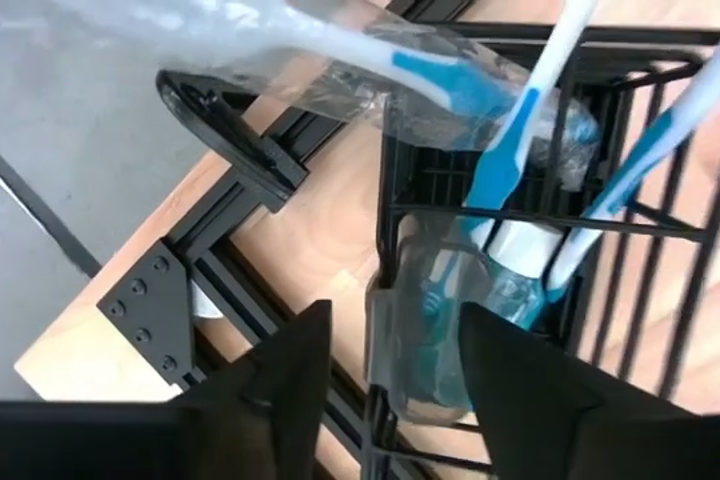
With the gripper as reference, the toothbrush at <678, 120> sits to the right.
